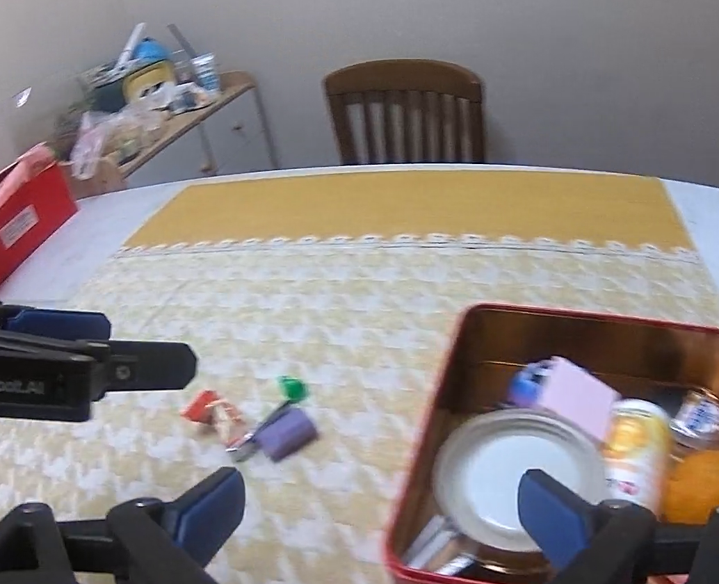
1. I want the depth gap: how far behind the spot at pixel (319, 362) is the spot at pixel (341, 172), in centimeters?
29.3
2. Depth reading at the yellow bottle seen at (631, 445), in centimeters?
22.3
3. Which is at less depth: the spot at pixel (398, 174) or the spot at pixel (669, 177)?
spot at pixel (398, 174)
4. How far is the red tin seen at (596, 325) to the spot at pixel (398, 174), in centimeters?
40.6
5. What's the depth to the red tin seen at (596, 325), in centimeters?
29.5
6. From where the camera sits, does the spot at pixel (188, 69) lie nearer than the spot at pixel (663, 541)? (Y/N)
N.
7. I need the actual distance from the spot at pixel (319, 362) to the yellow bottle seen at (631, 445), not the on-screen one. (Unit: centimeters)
24.0
